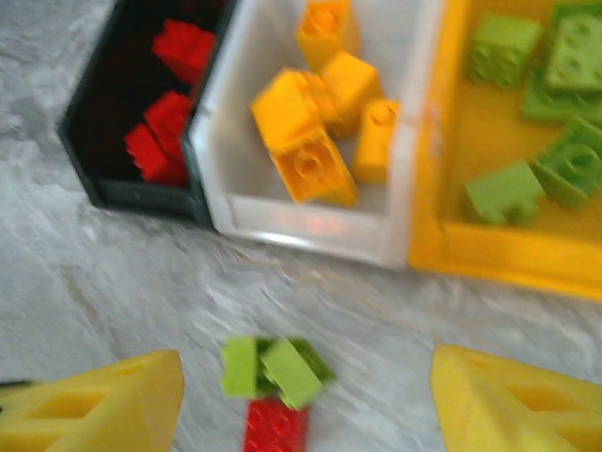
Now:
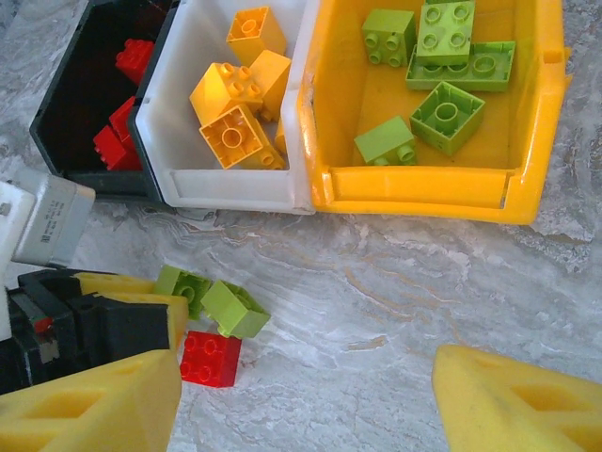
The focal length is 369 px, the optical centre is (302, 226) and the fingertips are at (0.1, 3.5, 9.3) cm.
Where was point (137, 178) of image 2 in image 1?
[183, 198]
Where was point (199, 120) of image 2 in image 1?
[262, 134]
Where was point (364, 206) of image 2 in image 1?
[474, 271]
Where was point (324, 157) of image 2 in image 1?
[433, 208]
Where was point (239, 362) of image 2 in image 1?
[306, 434]
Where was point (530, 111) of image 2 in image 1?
out of view
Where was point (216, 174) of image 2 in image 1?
[285, 207]
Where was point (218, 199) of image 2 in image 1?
[284, 235]
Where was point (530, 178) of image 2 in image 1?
out of view
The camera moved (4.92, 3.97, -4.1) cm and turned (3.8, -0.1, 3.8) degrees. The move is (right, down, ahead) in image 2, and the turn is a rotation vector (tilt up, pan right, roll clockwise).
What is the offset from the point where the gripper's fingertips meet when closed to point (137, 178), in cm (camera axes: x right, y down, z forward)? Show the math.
Same point in image 1: (183, 198)
Lens distortion: small
Corrected for the turn = (183, 198) rotated by (-3.8, 0.1, -3.8) degrees = (183, 230)
Shift in y = 230 - 178 = 52 px
Pixels from centre = 230 - 226 = 4 px
Depth = (focal length * move down - pixels from centre * move ahead) / shift = (369 * 3.97 - 4 * (-4.1)) / 52 = (1464.93 - (-16.4)) / 52 = 1481.33 / 52 = 28.5 cm
Right of the camera = (x - centre x) * depth / focal length = (137 - 302) * 28.5 / 369 = -12.7 cm
Down from the camera = (y - centre y) * depth / focal length = (178 - 226) * 28.5 / 369 = -3.7 cm
From the fingertips = (right, down, depth) - fingertips = (-12.7, -3.7, 28.5) - (0.1, 3.5, 9.3) = (-12.8, -7.2, 19.2) cm
If I closed now, would that point be between the fingertips? no
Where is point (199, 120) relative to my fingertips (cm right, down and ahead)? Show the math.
Same point in image 1: (262, 134)
Lens distortion: small
Corrected for the turn = (262, 134) rotated by (-3.8, 0.1, -3.8) degrees = (258, 162)
Shift in x = 258 - 199 = 59 px
Pixels from centre = 258 - 302 = -44 px
Depth = (focal length * move right - pixels from centre * move ahead) / shift = (369 * 4.92 - (-44) * (-4.1)) / 59 = (1815.48 - 180.4) / 59 = 1635.08 / 59 = 27.7 cm
Right of the camera = (x - centre x) * depth / focal length = (199 - 302) * 27.7 / 369 = -7.7 cm
Down from the camera = (y - centre y) * depth / focal length = (120 - 226) * 27.7 / 369 = -8.0 cm
From the fingertips = (right, down, depth) - fingertips = (-7.7, -8.0, 27.7) - (0.1, 3.5, 9.3) = (-7.8, -11.5, 18.4) cm
If I closed now, would that point be between the fingertips? no
